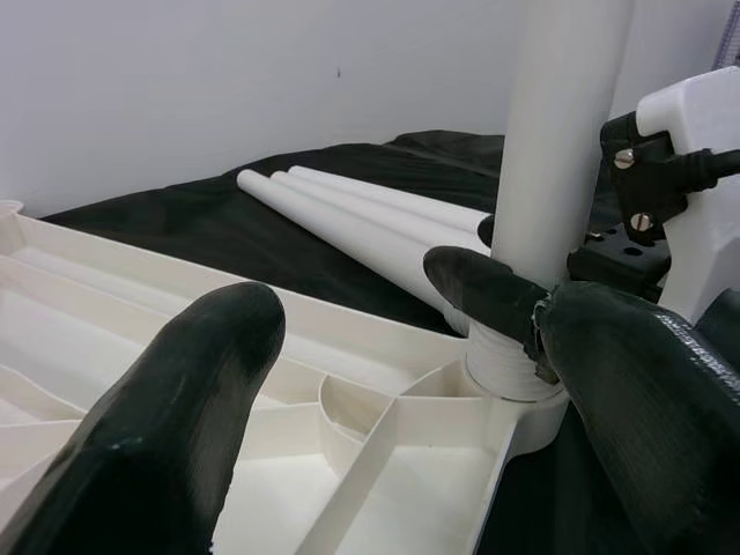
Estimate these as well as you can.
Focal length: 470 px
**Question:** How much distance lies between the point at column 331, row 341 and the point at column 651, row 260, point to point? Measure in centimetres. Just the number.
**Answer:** 17.6

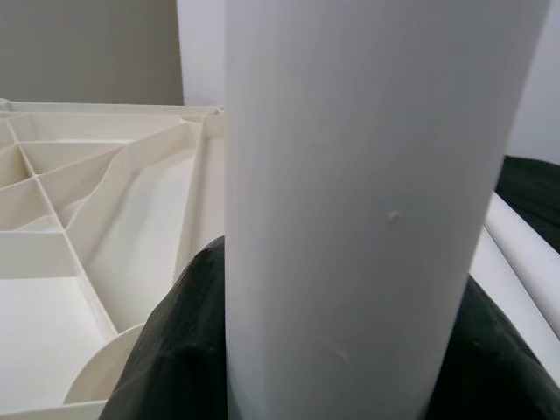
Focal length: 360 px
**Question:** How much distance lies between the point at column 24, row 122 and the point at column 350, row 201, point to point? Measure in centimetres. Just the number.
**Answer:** 42.3

